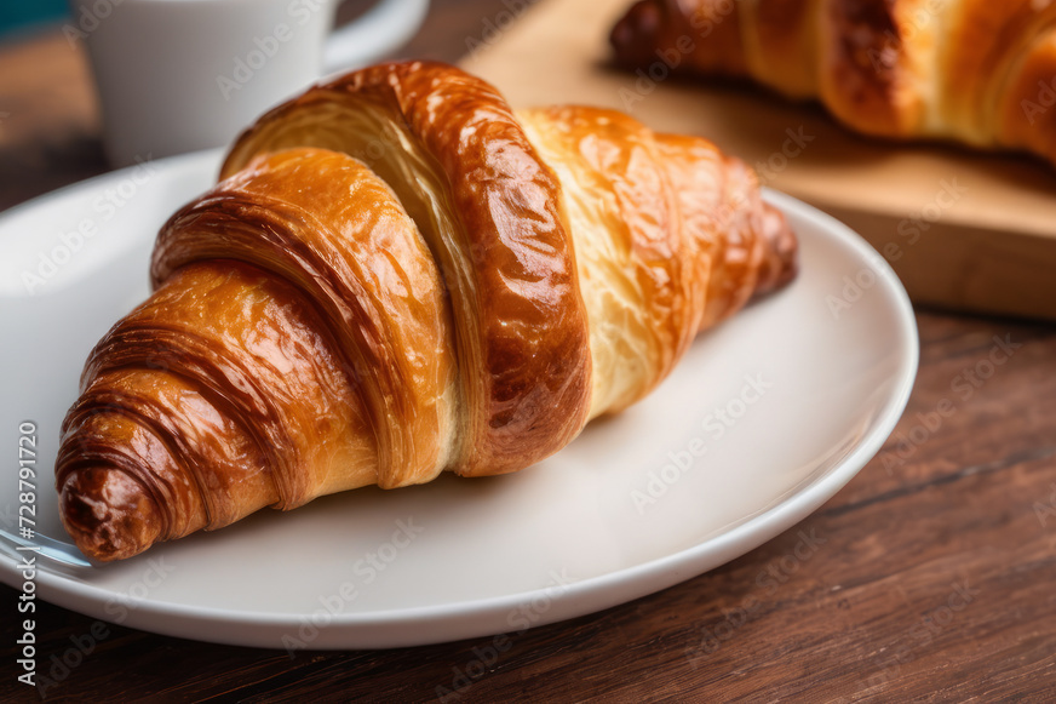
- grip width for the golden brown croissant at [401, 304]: 7.7 centimeters
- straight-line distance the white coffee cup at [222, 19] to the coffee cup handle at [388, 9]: 7.7 centimeters
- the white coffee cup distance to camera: 44.2 centimeters
